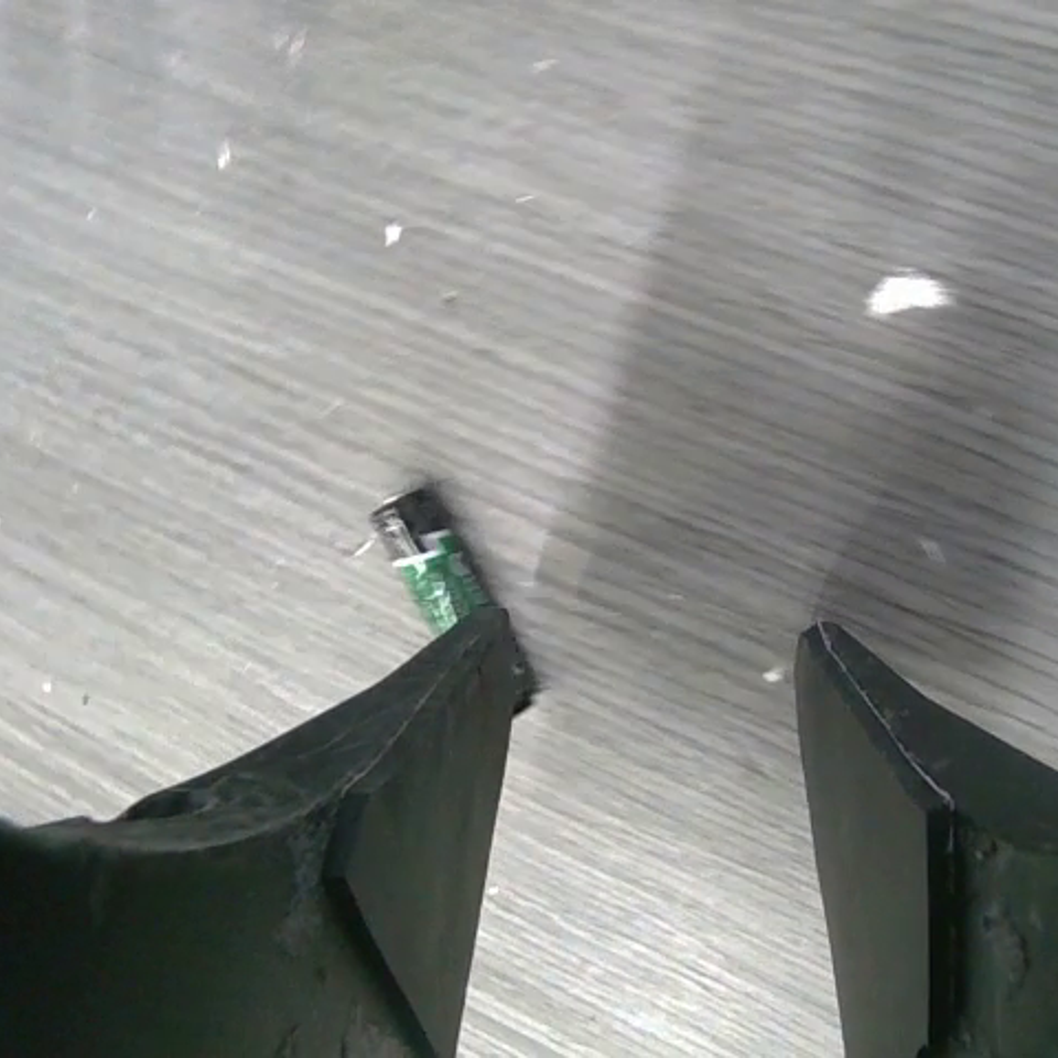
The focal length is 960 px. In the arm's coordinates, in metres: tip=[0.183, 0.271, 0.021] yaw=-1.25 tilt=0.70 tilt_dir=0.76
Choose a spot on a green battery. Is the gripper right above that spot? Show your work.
Green battery: pixel (433, 578)
Where the gripper would land: (673, 619)
Error right in the image ≈ -0.043 m
Error up in the image ≈ 0.004 m
Image right, in the arm's axes = (cos(yaw), sin(yaw)) = (cos(-1.25), sin(-1.25)) = (0.315, -0.949)
Image up, in the arm's axes = (-sin(yaw), cos(yaw)) = (0.949, 0.315)
Move = error right * image right + error up * image up = -0.043 * (0.315, -0.949) + 0.004 * (0.949, 0.315) = (-0.010, 0.042) m
Goal = tip + move = (0.183, 0.271) + (-0.010, 0.042) = (0.173, 0.313) m
Length of the move = sqrt((-0.010)^2 + 0.042^2) = 0.043 m
Lined up (within 0.02 m)? 0.043 >= 0.02, so no
